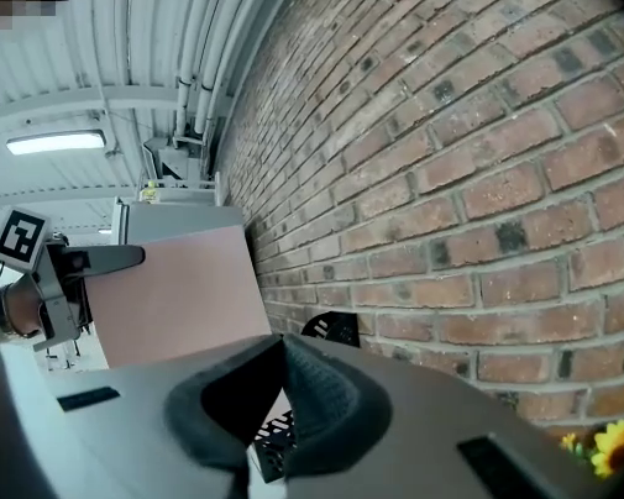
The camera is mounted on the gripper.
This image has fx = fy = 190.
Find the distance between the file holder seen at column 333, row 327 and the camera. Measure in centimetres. About 35.8 centimetres
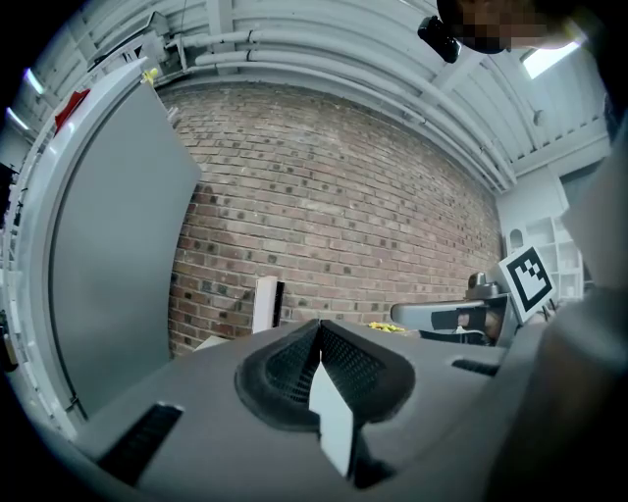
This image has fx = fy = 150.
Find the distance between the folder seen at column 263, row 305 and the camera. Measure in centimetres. About 38.4 centimetres
